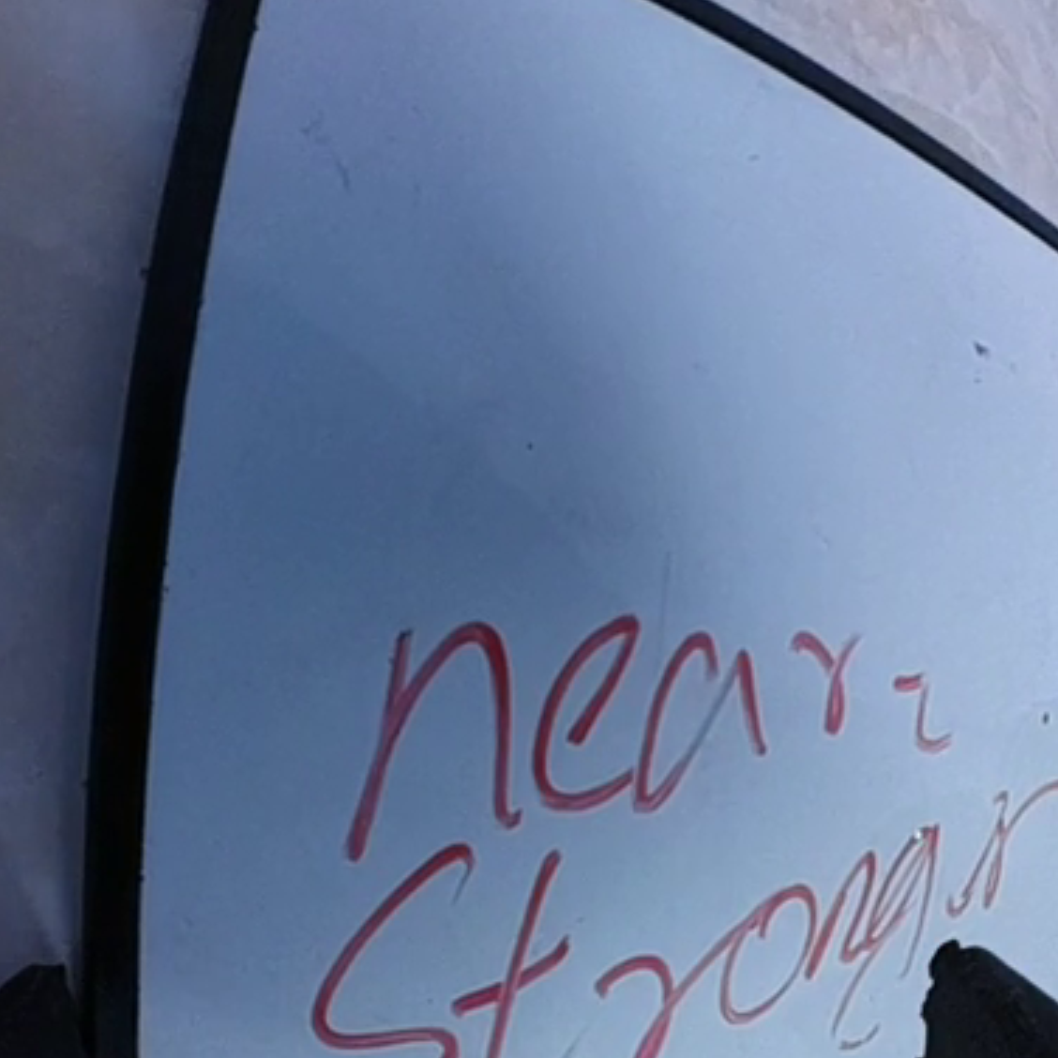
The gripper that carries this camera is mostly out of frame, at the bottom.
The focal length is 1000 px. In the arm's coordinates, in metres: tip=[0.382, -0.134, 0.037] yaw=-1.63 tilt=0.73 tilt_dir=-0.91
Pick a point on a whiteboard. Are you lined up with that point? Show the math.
Whiteboard: at (699, 575)
Where the gripper would land, going straight down: (391, 948)
Error right in the image ≈ 0.051 m
Error up in the image ≈ 0.043 m
Image right, in the arm's axes = (cos(yaw), sin(yaw)) = (cos(-1.63), sin(-1.63)) = (-0.059, -0.998)
Image up, in the arm's axes = (-sin(yaw), cos(yaw)) = (0.998, -0.059)
Move = error right × image right + error up × image up = 0.051 × (-0.059, -0.998) + 0.043 × (0.998, -0.059) = (0.040, -0.053) m
Target = tip + move = (0.382, -0.134) + (0.040, -0.053) = (0.422, -0.187) m
Distance to move = √(0.040² + (-0.053)²) = 0.066 m
Lined up (within 0.02 m)? 0.066 ≥ 0.02, so no
